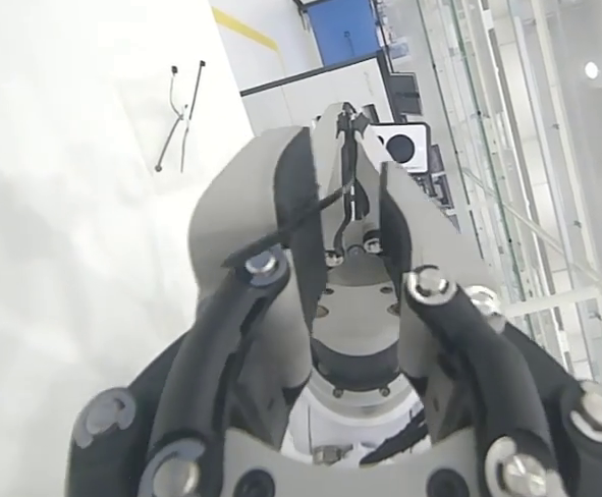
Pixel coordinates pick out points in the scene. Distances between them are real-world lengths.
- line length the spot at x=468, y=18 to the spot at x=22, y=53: 199 in.
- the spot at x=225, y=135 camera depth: 21 in.
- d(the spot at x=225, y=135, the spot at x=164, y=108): 5 in.
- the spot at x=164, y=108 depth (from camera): 16 in.
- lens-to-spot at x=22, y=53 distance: 11 in.
